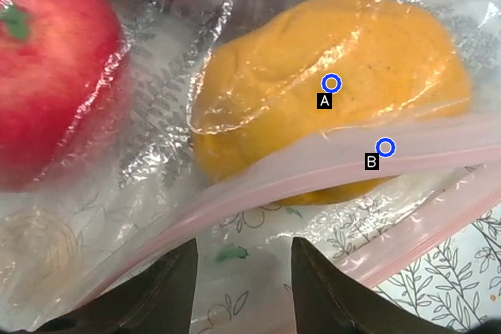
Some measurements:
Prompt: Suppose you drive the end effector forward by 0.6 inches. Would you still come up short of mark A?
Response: Yep.

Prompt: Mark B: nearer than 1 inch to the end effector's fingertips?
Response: Nope.

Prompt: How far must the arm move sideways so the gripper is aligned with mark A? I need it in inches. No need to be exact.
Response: Probably 1 inch to the right.

